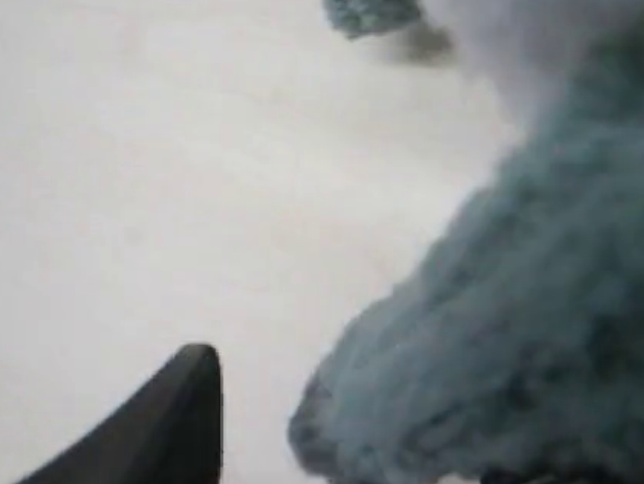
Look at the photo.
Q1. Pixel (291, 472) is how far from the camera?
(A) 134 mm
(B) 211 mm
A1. (B)

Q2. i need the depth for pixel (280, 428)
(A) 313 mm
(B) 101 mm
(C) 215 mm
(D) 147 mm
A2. (C)

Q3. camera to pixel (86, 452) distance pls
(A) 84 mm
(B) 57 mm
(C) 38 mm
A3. (A)

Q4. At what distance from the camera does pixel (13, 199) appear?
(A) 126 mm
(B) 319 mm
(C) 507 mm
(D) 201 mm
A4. (B)

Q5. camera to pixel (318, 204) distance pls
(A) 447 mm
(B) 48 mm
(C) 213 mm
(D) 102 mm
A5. (C)

